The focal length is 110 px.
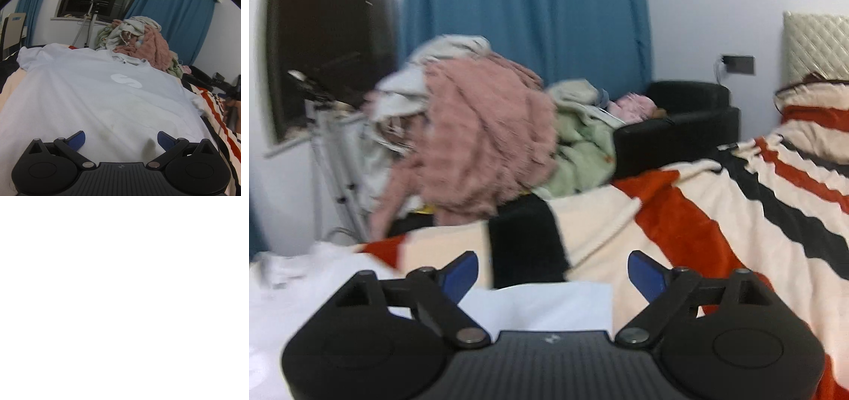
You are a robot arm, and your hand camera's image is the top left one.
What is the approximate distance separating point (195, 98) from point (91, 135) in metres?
0.55

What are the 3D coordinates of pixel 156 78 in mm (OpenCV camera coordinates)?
(137, -106, 429)

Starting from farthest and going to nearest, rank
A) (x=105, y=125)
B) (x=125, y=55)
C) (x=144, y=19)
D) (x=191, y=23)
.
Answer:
(x=191, y=23), (x=144, y=19), (x=125, y=55), (x=105, y=125)

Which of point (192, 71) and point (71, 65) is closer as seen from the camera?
point (71, 65)

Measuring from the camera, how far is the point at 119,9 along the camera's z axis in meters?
1.20

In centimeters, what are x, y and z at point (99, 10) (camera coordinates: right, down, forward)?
(-32.3, -135.4, 117.1)

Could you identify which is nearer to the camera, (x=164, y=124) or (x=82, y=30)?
(x=164, y=124)

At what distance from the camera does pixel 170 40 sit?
4.647 ft

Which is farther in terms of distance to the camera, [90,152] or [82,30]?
[82,30]

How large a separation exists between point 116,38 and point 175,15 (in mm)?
1134

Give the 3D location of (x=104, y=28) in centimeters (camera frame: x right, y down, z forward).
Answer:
(-20.0, -89.2, 107.6)

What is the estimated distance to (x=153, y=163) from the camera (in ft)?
0.20

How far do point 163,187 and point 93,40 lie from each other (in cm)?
151.0

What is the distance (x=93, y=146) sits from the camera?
5.76 inches

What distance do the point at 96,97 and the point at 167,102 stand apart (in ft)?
0.67

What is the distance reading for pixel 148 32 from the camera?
89.9 cm

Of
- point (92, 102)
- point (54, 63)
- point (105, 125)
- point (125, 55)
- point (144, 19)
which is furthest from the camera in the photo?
point (144, 19)

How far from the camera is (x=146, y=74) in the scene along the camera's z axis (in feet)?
1.42

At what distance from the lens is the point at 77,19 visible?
1.08 meters

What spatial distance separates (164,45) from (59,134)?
124.6 centimetres

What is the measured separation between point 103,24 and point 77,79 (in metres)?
1.33

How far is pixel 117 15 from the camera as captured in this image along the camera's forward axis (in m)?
1.26

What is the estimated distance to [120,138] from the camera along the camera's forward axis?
169 mm
